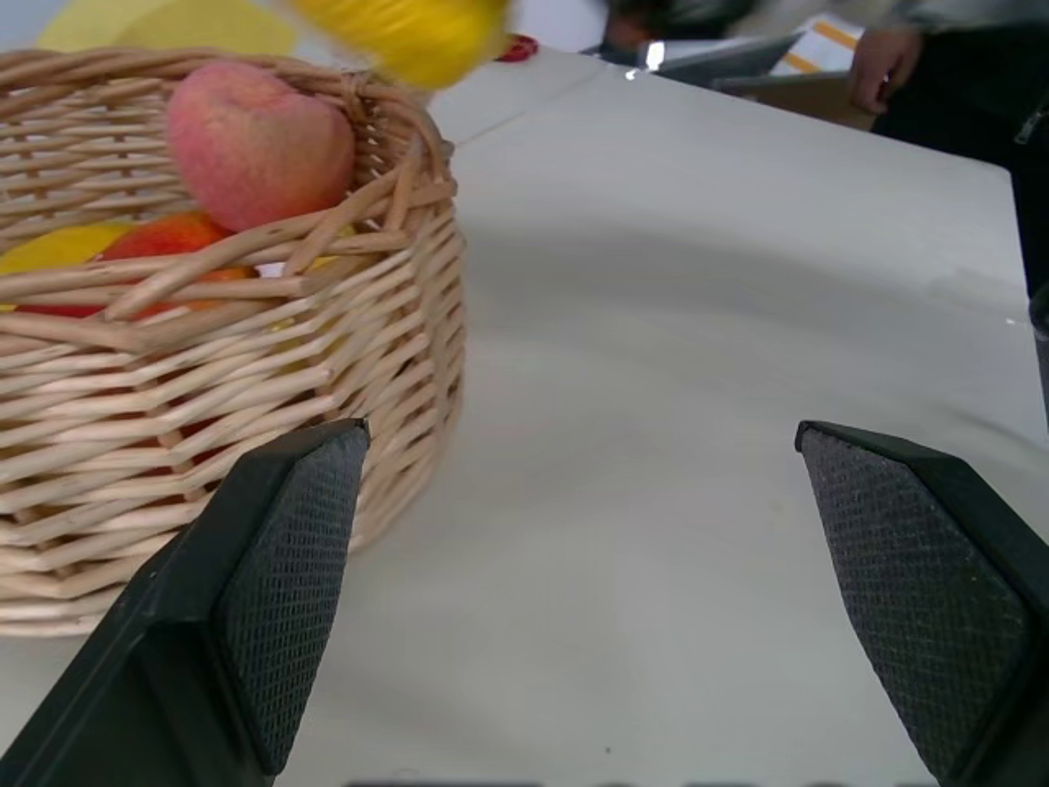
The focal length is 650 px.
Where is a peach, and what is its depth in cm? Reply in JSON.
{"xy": [259, 148], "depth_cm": 21.6}
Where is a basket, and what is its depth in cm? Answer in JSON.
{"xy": [128, 417], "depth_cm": 13.9}
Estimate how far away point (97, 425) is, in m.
0.14
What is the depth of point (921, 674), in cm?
7.3
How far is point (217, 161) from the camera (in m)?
0.21
